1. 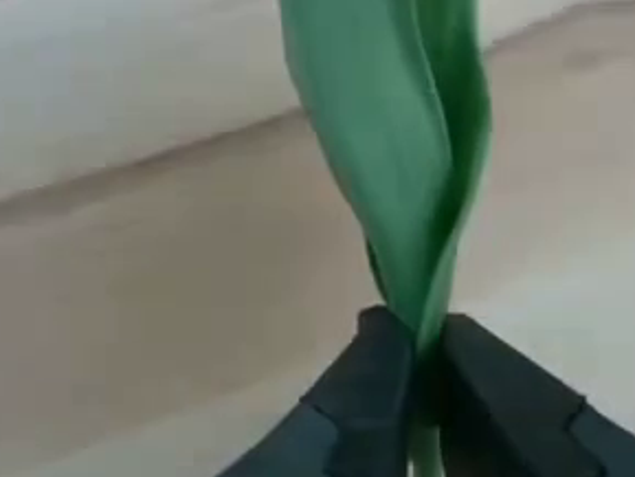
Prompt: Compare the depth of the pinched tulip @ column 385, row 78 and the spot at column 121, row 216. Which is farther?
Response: the spot at column 121, row 216

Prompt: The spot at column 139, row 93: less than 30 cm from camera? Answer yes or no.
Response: yes

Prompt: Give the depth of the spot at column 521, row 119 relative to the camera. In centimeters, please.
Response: 15.7 cm

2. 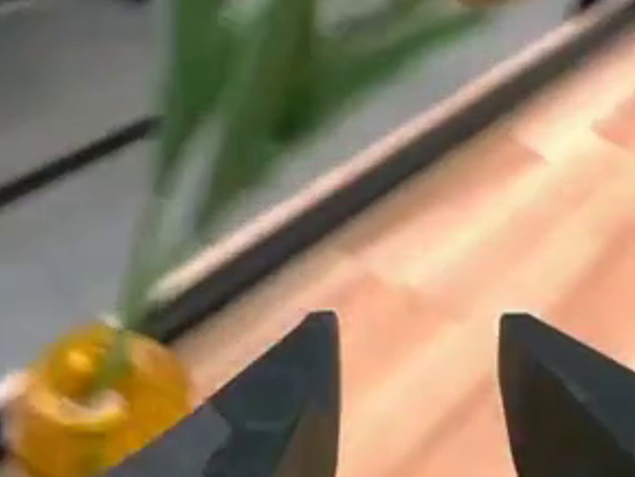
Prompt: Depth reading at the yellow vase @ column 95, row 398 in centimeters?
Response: 27.4 cm

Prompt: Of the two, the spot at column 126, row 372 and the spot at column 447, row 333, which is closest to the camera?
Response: the spot at column 126, row 372

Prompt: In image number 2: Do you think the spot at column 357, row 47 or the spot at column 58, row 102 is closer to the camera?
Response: the spot at column 357, row 47

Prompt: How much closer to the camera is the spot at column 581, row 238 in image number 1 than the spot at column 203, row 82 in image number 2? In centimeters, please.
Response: 5.7 cm

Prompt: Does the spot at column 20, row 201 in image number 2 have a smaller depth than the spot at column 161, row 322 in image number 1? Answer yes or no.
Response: no

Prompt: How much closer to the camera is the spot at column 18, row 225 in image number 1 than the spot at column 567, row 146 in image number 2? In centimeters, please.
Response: 39.3 cm

